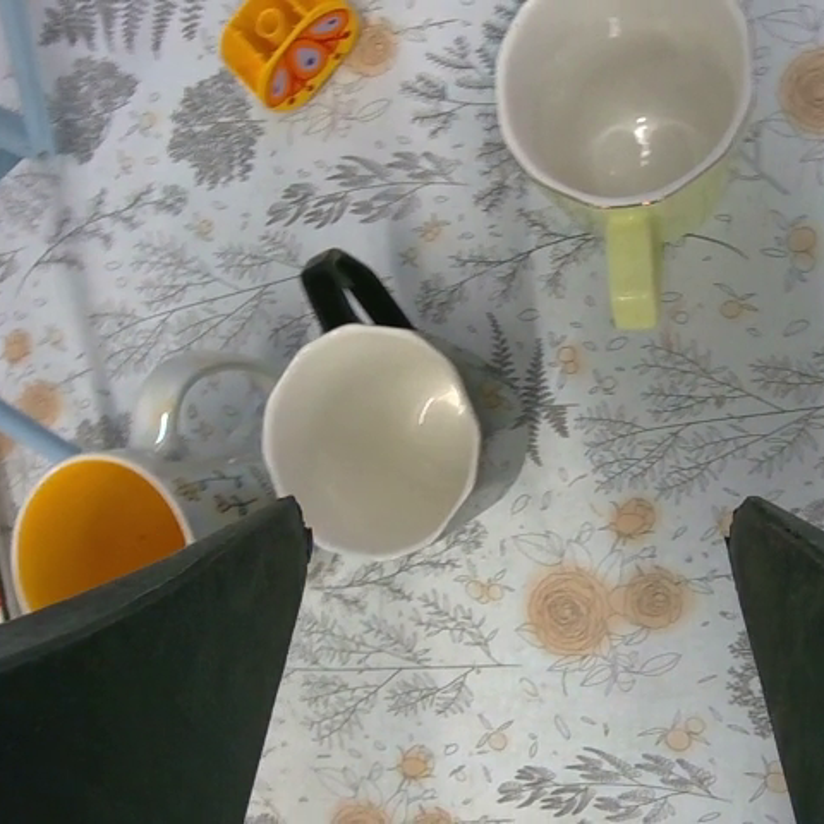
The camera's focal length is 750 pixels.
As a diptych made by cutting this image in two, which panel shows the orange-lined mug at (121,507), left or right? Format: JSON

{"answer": "left"}

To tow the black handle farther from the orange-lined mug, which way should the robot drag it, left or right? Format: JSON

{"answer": "right"}

